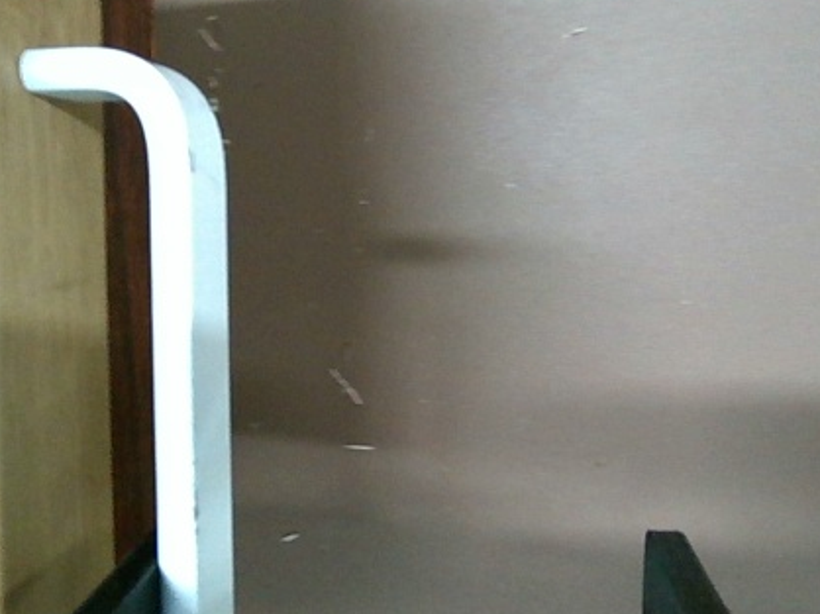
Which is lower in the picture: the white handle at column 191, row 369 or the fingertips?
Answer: The fingertips
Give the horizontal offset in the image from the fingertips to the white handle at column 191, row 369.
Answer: Left by 3.5 centimeters
